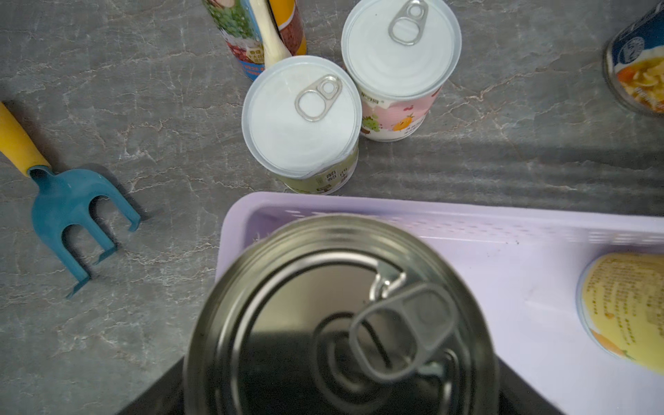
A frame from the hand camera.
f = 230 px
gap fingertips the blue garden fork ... 26.2 cm
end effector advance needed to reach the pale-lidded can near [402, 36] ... 11.7 cm
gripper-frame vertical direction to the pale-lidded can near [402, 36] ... up
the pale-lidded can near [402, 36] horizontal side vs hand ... right
